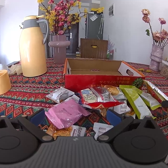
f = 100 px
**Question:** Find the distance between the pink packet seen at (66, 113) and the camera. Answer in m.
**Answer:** 0.197 meters

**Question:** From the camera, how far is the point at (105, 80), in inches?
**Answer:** 12.6 inches

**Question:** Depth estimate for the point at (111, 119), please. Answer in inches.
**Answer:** 4.8 inches

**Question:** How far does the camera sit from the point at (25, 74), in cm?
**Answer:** 42.1 centimeters

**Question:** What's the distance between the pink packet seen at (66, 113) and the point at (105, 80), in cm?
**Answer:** 18.3 centimeters

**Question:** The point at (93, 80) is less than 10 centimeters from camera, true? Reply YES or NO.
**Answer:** NO

